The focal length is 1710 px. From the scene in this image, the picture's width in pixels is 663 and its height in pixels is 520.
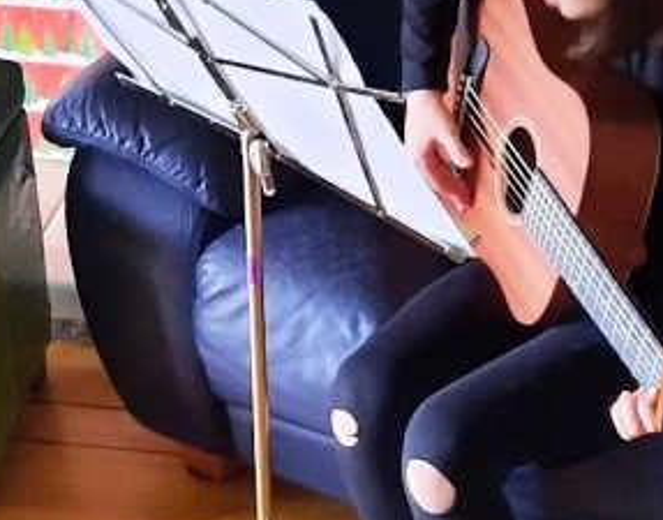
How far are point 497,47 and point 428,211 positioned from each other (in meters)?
0.22

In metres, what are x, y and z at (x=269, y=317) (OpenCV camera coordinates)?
(-0.06, 0.06, 1.69)

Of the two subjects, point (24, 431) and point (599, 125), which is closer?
point (599, 125)

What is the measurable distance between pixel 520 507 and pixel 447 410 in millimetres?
186

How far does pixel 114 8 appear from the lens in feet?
4.51

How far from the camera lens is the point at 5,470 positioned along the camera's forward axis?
2006 mm

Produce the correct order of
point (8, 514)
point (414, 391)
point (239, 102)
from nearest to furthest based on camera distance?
point (239, 102)
point (414, 391)
point (8, 514)

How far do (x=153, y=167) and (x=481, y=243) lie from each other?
1.14ft

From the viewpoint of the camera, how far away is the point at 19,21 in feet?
7.65

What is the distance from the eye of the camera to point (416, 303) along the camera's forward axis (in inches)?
64.5

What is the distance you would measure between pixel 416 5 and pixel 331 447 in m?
0.45

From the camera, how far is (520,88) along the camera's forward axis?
1.50 meters

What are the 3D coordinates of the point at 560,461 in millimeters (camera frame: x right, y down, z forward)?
(203, 179, 1568)

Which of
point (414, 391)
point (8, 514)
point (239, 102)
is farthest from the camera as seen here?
point (8, 514)

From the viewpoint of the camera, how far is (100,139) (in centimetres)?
174

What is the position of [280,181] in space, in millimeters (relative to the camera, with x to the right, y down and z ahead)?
(-53, -81, 1767)

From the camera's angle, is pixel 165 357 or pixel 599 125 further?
pixel 165 357

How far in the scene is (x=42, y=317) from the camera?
6.82ft

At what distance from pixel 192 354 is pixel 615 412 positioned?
56 centimetres

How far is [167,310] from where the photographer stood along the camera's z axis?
177cm

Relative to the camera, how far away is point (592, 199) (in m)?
1.42

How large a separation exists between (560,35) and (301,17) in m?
0.38
